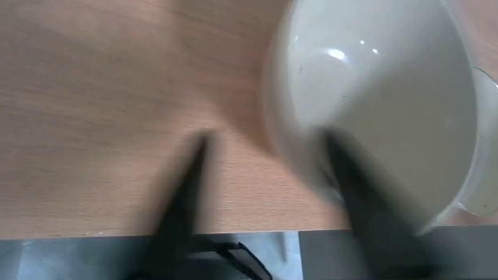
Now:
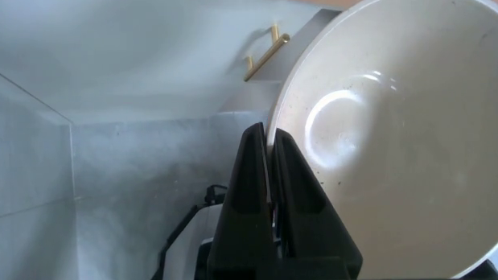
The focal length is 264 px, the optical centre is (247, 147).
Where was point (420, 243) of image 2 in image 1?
out of view
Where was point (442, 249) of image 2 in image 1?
out of view
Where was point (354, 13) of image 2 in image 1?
moved
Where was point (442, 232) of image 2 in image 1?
out of view
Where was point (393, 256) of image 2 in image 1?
out of view
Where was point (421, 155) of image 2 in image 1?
out of view
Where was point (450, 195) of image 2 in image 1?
out of view
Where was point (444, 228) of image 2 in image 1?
out of view
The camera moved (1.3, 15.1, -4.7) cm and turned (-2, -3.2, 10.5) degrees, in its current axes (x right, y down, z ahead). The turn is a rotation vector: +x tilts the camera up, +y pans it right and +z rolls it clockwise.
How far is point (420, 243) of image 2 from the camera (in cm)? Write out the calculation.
Match in image 1: out of view, so can't triangulate
Depth: about 15.0 cm
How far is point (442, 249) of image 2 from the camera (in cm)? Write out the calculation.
Match in image 1: out of view, so can't triangulate
Depth: about 14.4 cm
